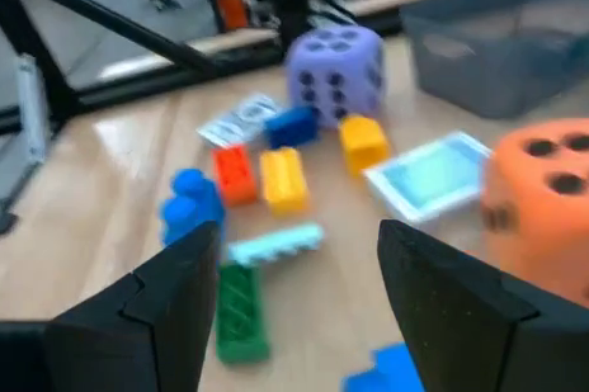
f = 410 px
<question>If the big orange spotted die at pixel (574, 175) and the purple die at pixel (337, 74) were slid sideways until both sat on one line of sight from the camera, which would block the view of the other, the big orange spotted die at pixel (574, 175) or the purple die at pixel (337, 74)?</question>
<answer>The big orange spotted die.</answer>
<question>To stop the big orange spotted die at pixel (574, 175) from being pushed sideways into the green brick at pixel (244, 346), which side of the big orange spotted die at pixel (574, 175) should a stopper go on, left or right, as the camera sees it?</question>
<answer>Left.</answer>
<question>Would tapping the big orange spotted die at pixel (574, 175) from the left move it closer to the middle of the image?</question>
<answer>No.</answer>
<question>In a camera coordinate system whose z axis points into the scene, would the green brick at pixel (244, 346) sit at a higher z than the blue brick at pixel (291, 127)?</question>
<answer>No.</answer>
